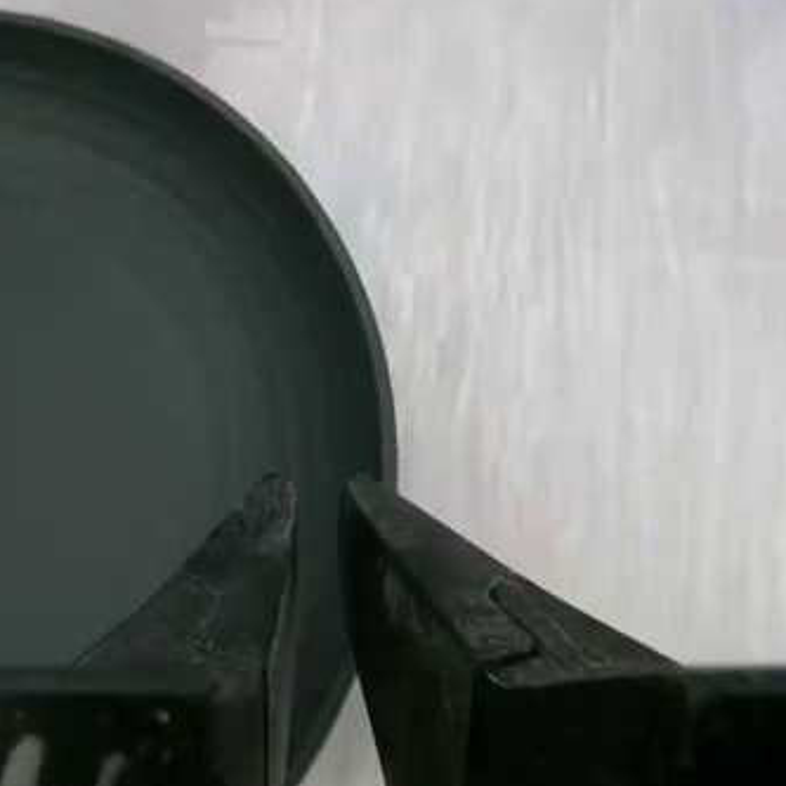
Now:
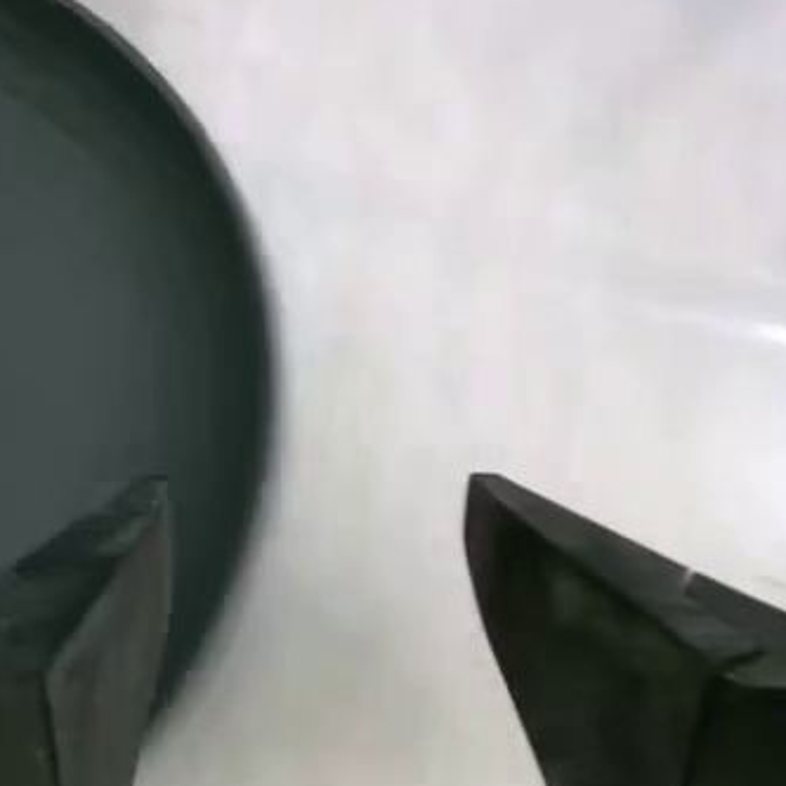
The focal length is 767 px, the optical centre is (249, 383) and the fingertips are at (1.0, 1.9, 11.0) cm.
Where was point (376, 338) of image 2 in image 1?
[476, 337]
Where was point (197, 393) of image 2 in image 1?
[302, 410]
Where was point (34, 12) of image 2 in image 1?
[109, 70]
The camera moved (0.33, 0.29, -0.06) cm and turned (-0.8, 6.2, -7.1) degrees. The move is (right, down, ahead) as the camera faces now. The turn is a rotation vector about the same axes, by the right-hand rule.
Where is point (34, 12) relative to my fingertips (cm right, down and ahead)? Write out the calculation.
Match in image 1: (109, 70)
Lens distortion: small, but the parallax is too slight for a reliable depth
Estimated depth ~ 17.1 cm
Right of the camera = (x - centre x) * depth / focal length = (34 - 249) * 17.1 / 767 = -4.8 cm
Down from the camera = (y - centre y) * depth / focal length = (12 - 383) * 17.1 / 767 = -8.3 cm
From the fingertips = (right, down, depth) - fingertips = (-4.8, -8.3, 17.1) - (1.0, 1.9, 11.0) = (-5.8, -10.2, 6.1) cm
Between the fingers? no
